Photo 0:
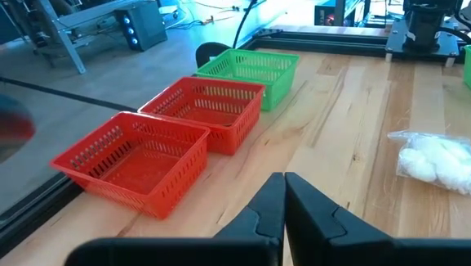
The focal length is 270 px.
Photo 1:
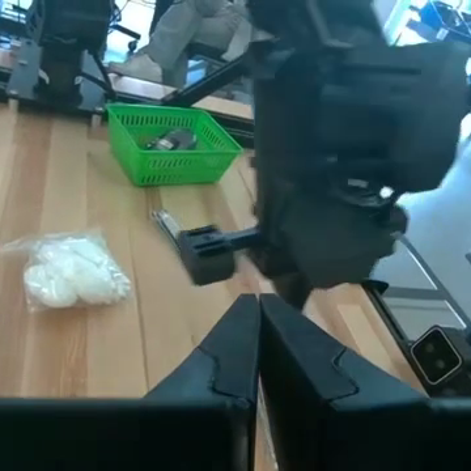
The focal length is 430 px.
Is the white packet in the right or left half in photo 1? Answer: Left.
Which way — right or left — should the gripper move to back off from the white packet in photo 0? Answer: Left.
